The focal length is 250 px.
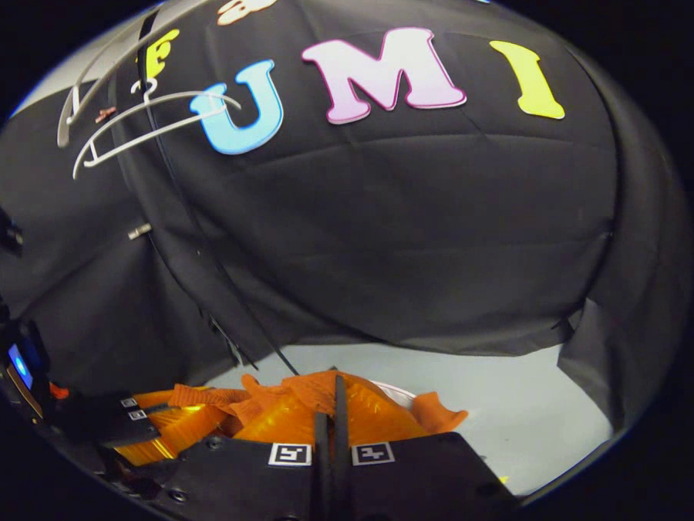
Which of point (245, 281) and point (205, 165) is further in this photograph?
point (245, 281)

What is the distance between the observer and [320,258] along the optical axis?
762 mm

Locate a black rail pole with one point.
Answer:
(190, 214)

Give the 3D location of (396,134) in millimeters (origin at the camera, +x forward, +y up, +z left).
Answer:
(487, 322, -118)

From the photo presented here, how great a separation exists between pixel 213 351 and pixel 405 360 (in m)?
0.969

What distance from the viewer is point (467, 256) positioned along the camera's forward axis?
645 mm

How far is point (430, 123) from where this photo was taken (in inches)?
17.80

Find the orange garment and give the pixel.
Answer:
(295,387)

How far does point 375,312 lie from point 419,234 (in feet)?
1.228

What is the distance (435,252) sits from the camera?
66.1cm

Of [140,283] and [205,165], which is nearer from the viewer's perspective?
[205,165]

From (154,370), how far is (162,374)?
0.069 m

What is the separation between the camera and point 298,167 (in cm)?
58.5

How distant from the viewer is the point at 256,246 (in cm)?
77.8

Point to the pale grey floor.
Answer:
(511, 414)

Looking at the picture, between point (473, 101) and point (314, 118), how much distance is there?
37.8cm

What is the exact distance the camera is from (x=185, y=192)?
27.79 inches

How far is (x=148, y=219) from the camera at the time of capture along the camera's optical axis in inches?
29.60

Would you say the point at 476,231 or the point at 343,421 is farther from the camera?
the point at 476,231

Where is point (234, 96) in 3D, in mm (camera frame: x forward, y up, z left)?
(482, 514, 296)
